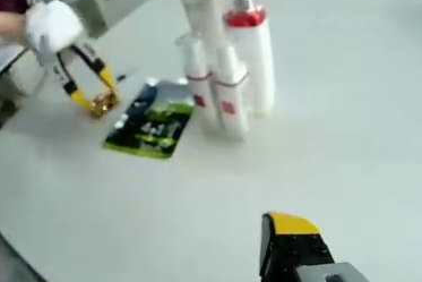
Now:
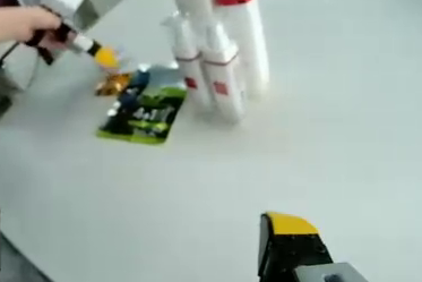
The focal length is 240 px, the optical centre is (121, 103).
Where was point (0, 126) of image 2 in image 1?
[5, 130]
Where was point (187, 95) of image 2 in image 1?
[194, 112]
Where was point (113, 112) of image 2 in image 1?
[120, 125]
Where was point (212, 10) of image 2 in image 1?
[223, 32]
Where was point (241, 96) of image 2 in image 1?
[248, 116]
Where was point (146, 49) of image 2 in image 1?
[155, 64]
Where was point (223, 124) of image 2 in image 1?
[229, 141]
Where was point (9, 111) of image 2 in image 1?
[15, 116]
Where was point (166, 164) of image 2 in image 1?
[171, 179]
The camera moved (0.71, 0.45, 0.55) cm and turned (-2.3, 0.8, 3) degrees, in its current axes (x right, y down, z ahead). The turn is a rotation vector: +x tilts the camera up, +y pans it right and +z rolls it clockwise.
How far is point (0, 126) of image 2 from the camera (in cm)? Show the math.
Match in image 1: (5, 130)
Lens distortion: too large to triangulate
Depth ≈ 53.9 cm
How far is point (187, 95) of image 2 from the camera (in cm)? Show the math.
Match in image 1: (194, 112)
Lens distortion: small
Corrected for the turn = (194, 112) rotated by (2.3, -0.8, -3) degrees = (190, 99)
Parallax in y = 99 − 95 = 4 px, too small to triangulate
Depth ≈ 31.2 cm
